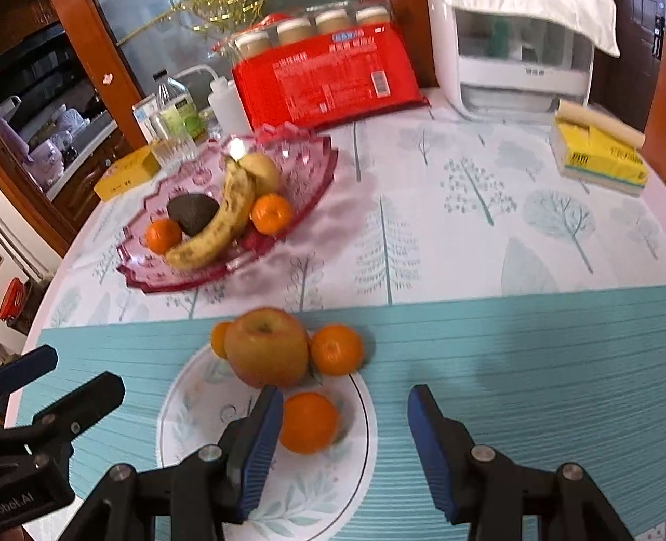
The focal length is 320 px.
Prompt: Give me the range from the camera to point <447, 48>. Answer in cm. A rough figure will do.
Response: About 36 centimetres from the camera.

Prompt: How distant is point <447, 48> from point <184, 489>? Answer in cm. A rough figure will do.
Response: It's about 53 centimetres.

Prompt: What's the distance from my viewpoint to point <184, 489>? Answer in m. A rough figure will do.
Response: It's 0.06 metres away.

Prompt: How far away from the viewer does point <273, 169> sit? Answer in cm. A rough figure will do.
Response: Roughly 36 centimetres.

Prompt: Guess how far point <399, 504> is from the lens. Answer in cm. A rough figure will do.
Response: The camera is 17 centimetres from point <399, 504>.

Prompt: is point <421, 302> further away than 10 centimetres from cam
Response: yes

